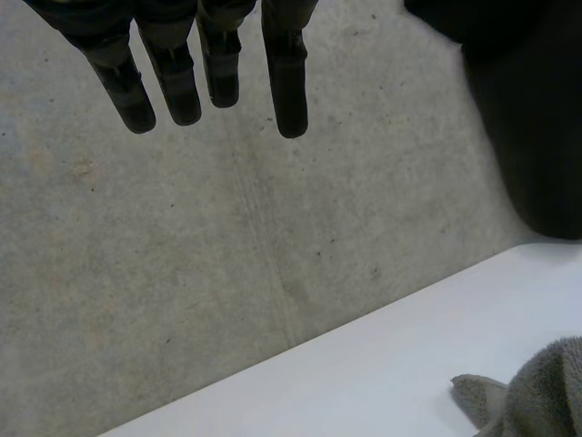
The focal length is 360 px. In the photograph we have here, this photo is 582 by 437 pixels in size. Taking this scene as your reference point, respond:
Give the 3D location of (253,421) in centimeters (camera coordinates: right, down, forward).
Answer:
(-5.4, 28.0, 49.6)

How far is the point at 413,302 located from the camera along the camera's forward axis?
72.6 centimetres

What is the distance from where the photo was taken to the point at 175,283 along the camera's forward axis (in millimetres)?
604

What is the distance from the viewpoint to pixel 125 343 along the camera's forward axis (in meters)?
0.57

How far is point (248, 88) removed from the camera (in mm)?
654

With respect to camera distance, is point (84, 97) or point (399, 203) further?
point (399, 203)

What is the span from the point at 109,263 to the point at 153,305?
9.7cm

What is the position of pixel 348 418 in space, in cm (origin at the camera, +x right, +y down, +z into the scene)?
(7.3, 25.3, 45.6)

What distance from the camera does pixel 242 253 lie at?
25.41 inches

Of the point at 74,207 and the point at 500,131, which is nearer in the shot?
the point at 74,207

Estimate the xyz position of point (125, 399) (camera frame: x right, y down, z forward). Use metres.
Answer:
(-0.268, 0.288, 0.573)

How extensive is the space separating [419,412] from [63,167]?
609mm

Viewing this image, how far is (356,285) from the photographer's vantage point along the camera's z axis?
0.73 meters

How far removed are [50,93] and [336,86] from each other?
0.50 m

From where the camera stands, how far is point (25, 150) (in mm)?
529

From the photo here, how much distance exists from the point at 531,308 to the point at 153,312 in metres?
0.63

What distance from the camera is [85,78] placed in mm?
559

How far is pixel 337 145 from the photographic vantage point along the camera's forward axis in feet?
2.35

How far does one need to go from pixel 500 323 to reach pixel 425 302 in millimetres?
162

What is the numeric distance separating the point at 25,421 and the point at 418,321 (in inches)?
25.37
